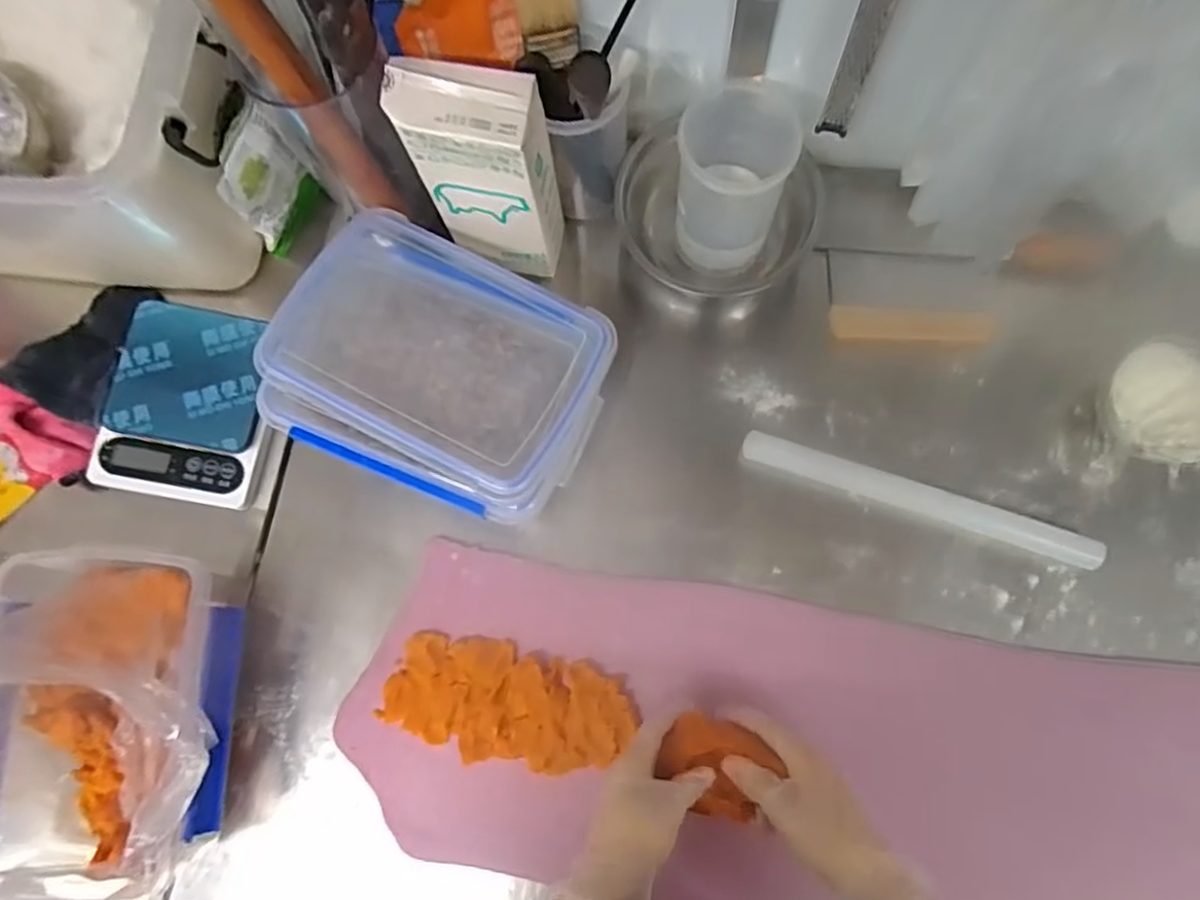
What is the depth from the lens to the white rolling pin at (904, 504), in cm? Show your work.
Opposite edges: (741, 444), (1103, 559)
Actual size parallel to the image plane ~ 34.2 cm
Apparent size = sqrt((1103 - 741)**2 + (559 - 444)**2) = 380 px
Focal length ~ 660 px
Distance = focal length * actual size / apparent size = 660 * 34.2 / 380 = 59.4 cm
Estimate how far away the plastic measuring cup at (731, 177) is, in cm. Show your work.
Opposite edges: (741, 80), (737, 271)
Actual size parallel to the image plane ~ 18.0 cm
Apparent size = sqrt((741 - 737)**2 + (271 - 80)**2) = 191 px
Distance = focal length * actual size / apparent size = 660 * 18.0 / 191 = 62.2 cm
